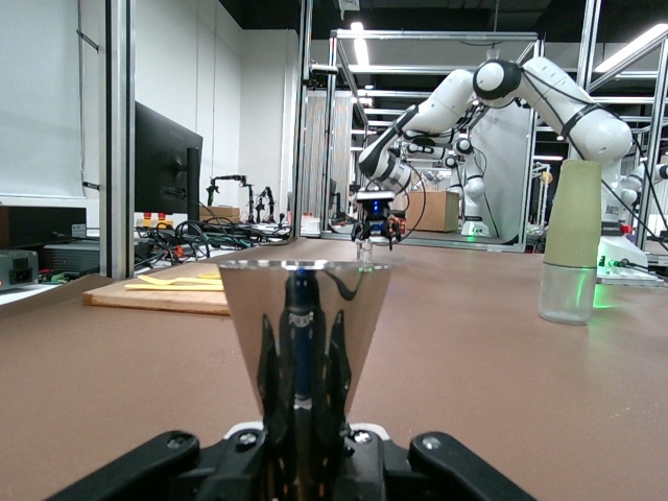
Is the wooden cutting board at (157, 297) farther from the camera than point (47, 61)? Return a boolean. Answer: false
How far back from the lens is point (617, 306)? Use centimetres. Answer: about 71.8 centimetres
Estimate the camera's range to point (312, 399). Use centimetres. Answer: about 9.6 centimetres
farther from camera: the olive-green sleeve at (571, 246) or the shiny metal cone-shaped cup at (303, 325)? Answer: the olive-green sleeve
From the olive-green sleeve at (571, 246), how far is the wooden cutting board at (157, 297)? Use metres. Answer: about 0.574 metres
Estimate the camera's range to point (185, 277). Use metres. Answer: about 0.679 metres
